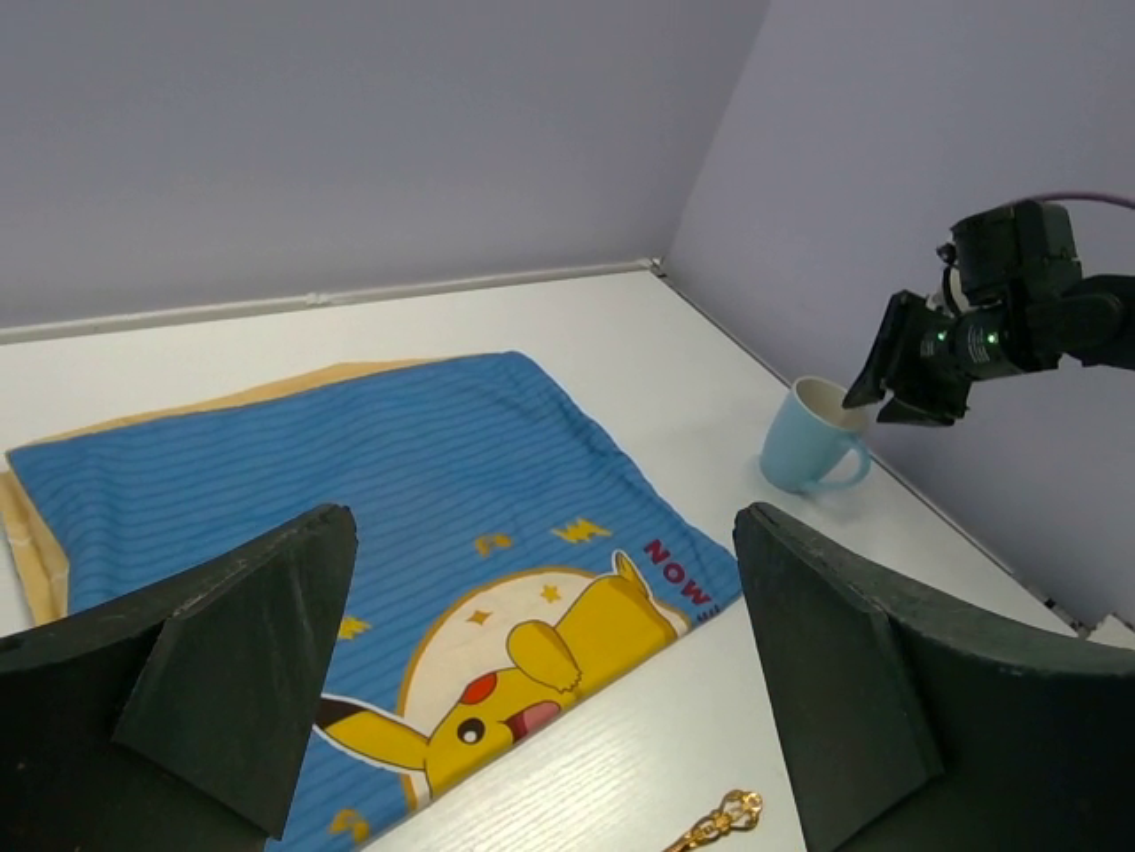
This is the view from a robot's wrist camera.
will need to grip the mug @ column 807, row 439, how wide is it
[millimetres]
101 millimeters

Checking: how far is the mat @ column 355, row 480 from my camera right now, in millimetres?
567 millimeters

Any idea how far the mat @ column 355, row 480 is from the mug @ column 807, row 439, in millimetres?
423 millimeters

